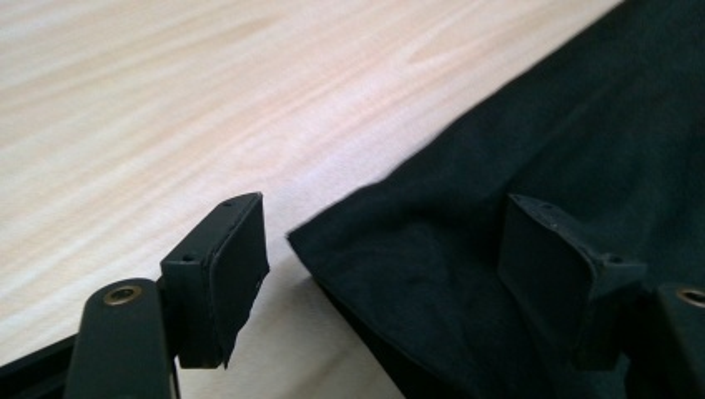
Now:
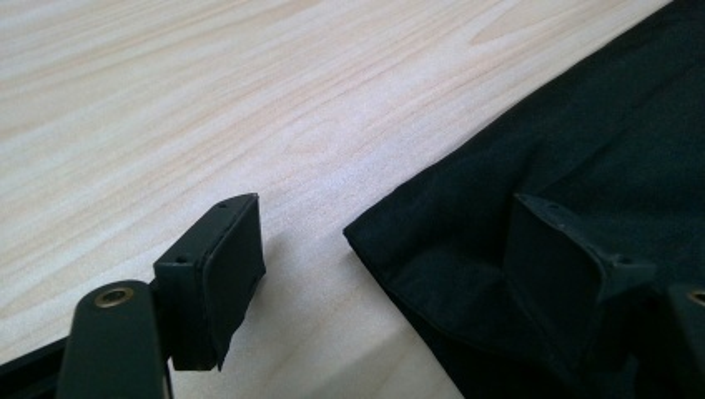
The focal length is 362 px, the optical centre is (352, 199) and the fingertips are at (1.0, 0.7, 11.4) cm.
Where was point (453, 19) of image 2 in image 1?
[393, 39]
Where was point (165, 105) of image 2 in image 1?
[122, 126]
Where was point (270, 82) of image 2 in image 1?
[222, 102]
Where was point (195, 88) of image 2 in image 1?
[151, 109]
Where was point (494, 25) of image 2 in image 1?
[431, 45]
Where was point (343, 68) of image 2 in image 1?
[291, 88]
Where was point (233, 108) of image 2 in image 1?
[188, 127]
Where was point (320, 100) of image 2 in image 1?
[269, 118]
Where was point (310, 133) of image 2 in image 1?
[260, 150]
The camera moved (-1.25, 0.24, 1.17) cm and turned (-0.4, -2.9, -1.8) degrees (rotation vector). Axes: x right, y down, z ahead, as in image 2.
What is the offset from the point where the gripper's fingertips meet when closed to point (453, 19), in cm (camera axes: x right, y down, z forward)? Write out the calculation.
Same point in image 1: (393, 39)
Lens distortion: small
Without the rotation = (393, 39) rotated by (0.4, 2.9, 1.8) degrees = (417, 36)
Disparity in x = 417 - 453 = -36 px
Pixels from centre = 417 - 352 = 65 px
Depth = (focal length * move right - pixels from centre * move ahead) / disparity = (362 * (-1.25) - 65 * 1.17) / (-36) = (-452.5 - 76.05) / (-36) = -528.55 / (-36) = 14.7 cm
Right of the camera = (x - centre x) * depth / focal length = (453 - 352) * 14.7 / 362 = 4.1 cm
Down from the camera = (y - centre y) * depth / focal length = (19 - 199) * 14.7 / 362 = -7.3 cm
Offset = (right, down, depth) - fingertips = (4.1, -7.3, 14.7) - (1.0, 0.7, 11.4) = (3.1, -8.0, 3.3) cm
Would closing now pinch that exact spot? no
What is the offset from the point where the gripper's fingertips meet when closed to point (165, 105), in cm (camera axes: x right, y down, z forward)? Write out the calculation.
Same point in image 1: (122, 126)
Lens distortion: small
Without the rotation = (122, 126) rotated by (0.4, 2.9, 1.8) degrees = (149, 119)
Disparity in x = 149 - 165 = -16 px
Pixels from centre = 149 - 352 = -203 px
Depth = (focal length * move right - pixels from centre * move ahead) / disparity = (362 * (-1.25) - (-203) * 1.17) / (-16) = (-452.5 - (-237.51)) / (-16) = -214.99 / (-16) = 13.4 cm
Right of the camera = (x - centre x) * depth / focal length = (165 - 352) * 13.4 / 362 = -6.9 cm
Down from the camera = (y - centre y) * depth / focal length = (105 - 199) * 13.4 / 362 = -3.5 cm
Offset = (right, down, depth) - fingertips = (-6.9, -3.5, 13.4) - (1.0, 0.7, 11.4) = (-7.9, -4.2, 2.0) cm
Would closing now pinch that exact spot? no
